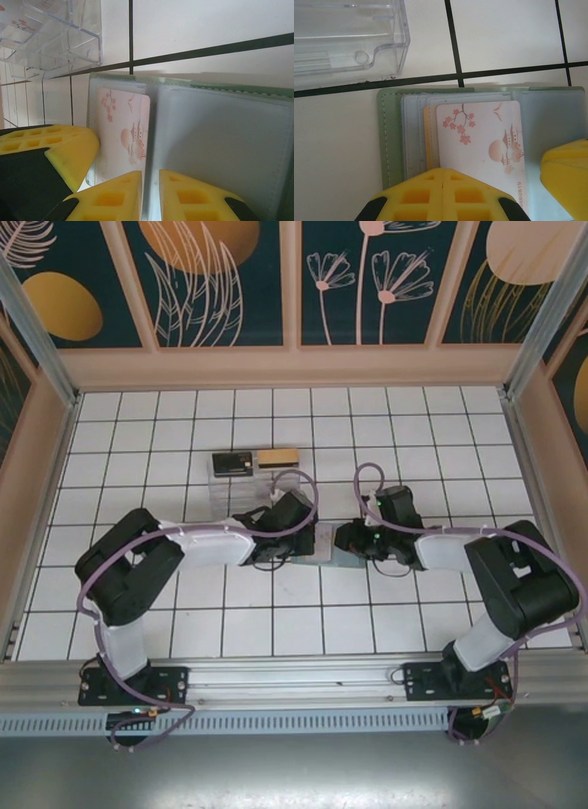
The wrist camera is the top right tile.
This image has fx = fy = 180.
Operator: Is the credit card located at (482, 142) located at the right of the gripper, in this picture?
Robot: yes
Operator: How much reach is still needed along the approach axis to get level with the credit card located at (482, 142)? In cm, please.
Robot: About 1.6 centimeters along the axis.
